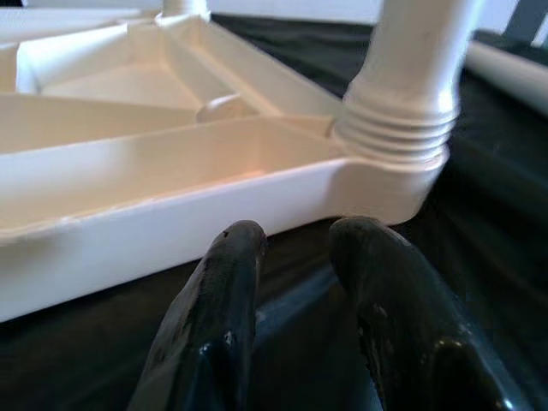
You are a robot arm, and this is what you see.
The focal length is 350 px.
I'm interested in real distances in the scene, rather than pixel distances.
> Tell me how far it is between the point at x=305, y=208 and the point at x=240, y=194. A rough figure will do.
Roughly 0.04 metres.
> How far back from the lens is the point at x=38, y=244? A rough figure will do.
The camera is 0.11 metres from the point at x=38, y=244.
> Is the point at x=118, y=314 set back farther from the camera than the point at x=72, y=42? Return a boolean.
false
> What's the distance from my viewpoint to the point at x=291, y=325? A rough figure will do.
Roughly 0.13 metres.
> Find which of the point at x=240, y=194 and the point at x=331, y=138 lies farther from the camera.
The point at x=331, y=138.
